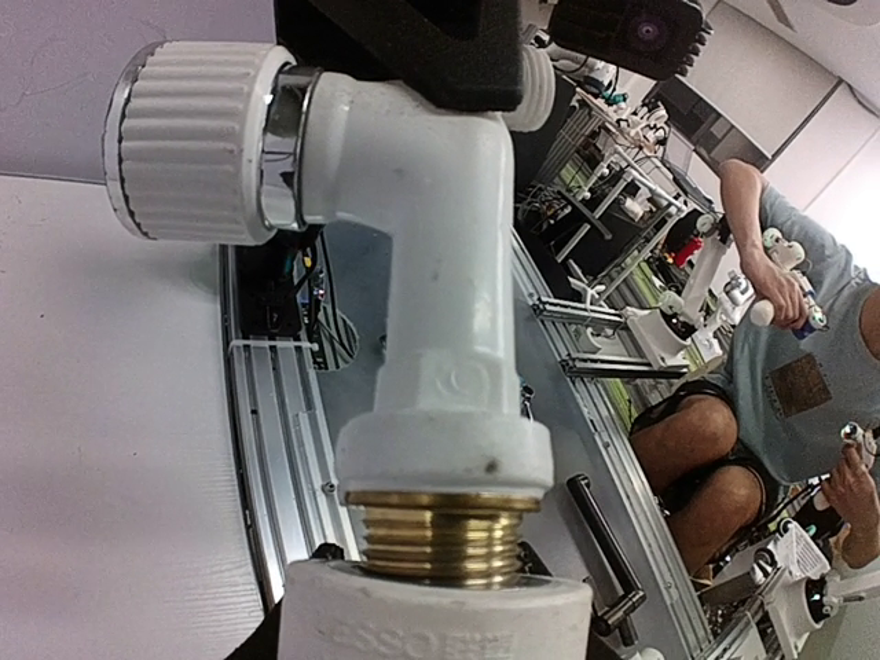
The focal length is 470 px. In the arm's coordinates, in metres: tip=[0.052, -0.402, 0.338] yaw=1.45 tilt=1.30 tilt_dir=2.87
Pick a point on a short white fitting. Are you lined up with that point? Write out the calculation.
Short white fitting: pixel (407, 168)
Spot straight below the gripper: (239, 649)
Offset right in the picture ≈ -0.035 m, after correcting for the viewing angle (in raw pixels, the point is right of the landing spot)
Offset up in the picture ≈ 0.035 m
Picture right, in the arm's axes = (cos(yaw), sin(yaw)) = (cos(1.45), sin(1.45)) = (0.121, 0.993)
Picture up, in the arm's axes = (-sin(yaw), cos(yaw)) = (-0.993, 0.121)
Move = offset right × picture right + offset up × picture up = -0.035 × (0.121, 0.993) + 0.035 × (-0.993, 0.121) = (-0.039, -0.031) m
Target = tip + move = (0.052, -0.402) + (-0.039, -0.031) = (0.013, -0.433) m
Length of the move = √((-0.039)² + (-0.031)²) = 0.050 m
Lined up (within 0.02 m)? 0.050 ≥ 0.02, so no
